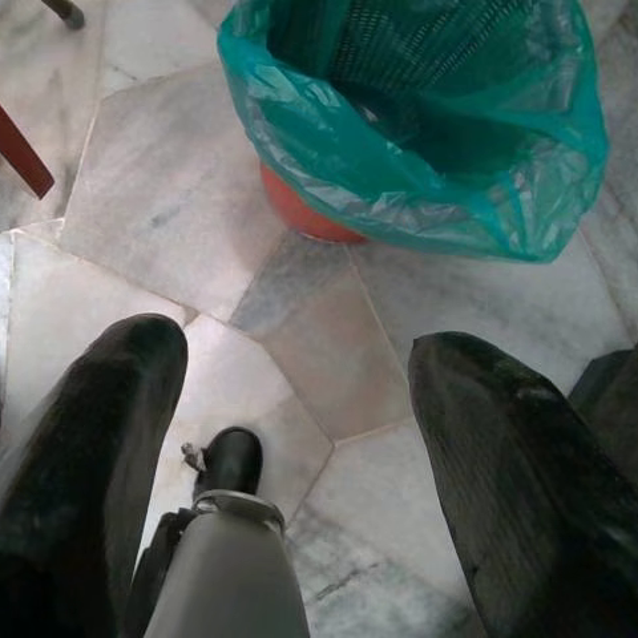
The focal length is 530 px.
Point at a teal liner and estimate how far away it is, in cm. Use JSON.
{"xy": [414, 120], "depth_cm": 61.0}
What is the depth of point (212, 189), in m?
0.67
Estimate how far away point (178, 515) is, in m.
0.32
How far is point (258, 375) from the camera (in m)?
0.65
